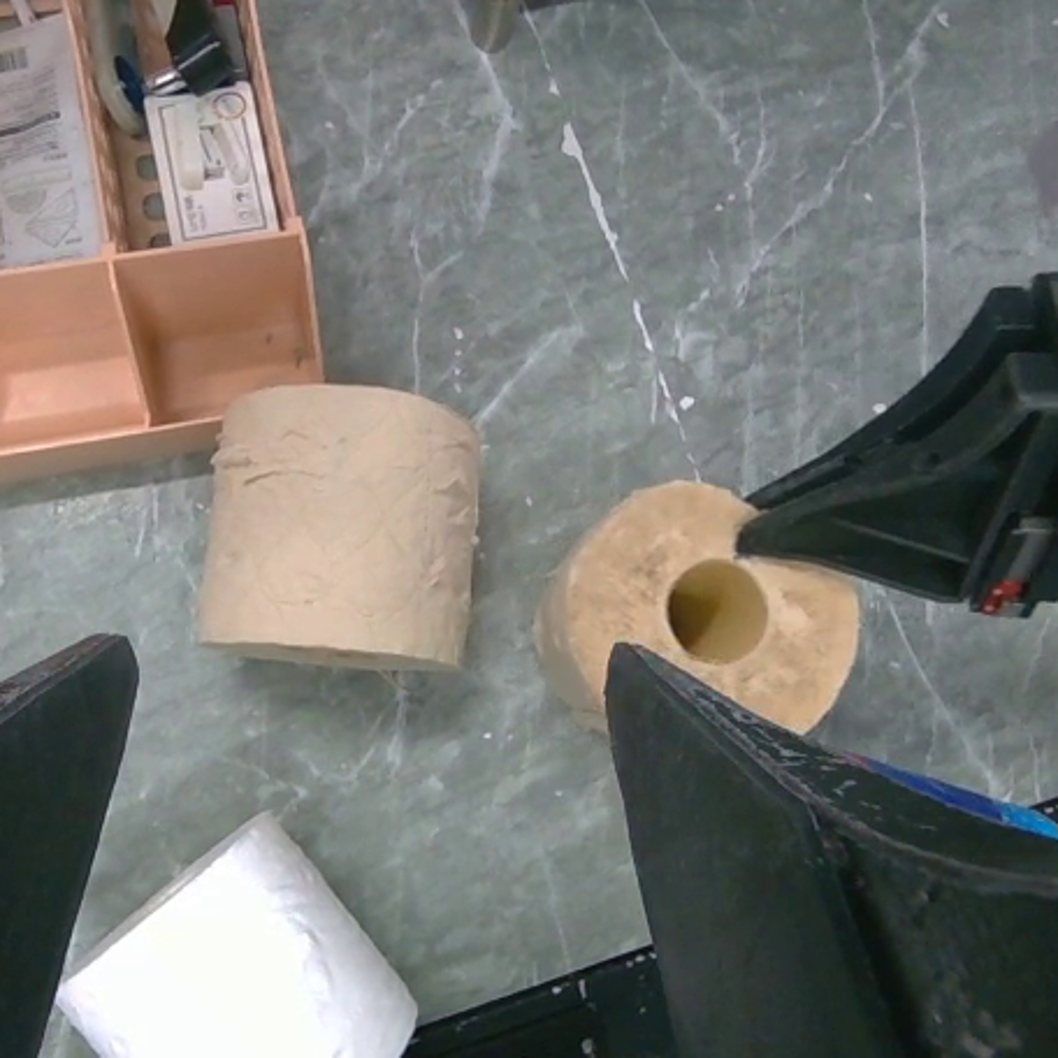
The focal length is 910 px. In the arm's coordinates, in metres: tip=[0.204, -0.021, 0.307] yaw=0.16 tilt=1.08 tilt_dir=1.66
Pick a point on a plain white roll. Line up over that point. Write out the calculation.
Plain white roll: pixel (244, 984)
Where the gripper would land: (340, 711)
Error right in the picture ≈ -0.036 m
Error up in the picture ≈ -0.099 m
Picture right, in the arm's axes = (cos(yaw), sin(yaw)) = (cos(0.16), sin(0.16)) = (0.987, 0.159)
Picture up, in the arm's axes = (-sin(yaw), cos(yaw)) = (-0.159, 0.987)
Move = error right × picture right + error up × picture up = -0.036 × (0.987, 0.159) + (-0.099) × (-0.159, 0.987) = (-0.020, -0.103) m
New position = tip + move = (0.204, -0.021) + (-0.020, -0.103) = (0.184, -0.124) m
Length of the move = √((-0.020)² + (-0.103)²) = 0.105 m
Lined up already (within 0.02 m)? 0.105 ≥ 0.02, so no
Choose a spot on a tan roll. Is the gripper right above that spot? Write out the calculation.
Tan roll: pixel (346, 486)
Where the gripper would land: (340, 711)
Error right in the picture ≈ -0.004 m
Error up in the picture ≈ 0.085 m
Picture right, in the arm's axes = (cos(yaw), sin(yaw)) = (cos(0.16), sin(0.16)) = (0.987, 0.159)
Picture up, in the arm's axes = (-sin(yaw), cos(yaw)) = (-0.159, 0.987)
Move = error right × picture right + error up × picture up = -0.004 × (0.987, 0.159) + 0.085 × (-0.159, 0.987) = (-0.017, 0.083) m
New position = tip + move = (0.204, -0.021) + (-0.017, 0.083) = (0.187, 0.062) m
Length of the move = √((-0.017)² + 0.083²) = 0.085 m
Lined up (within 0.02 m)? 0.085 ≥ 0.02, so no
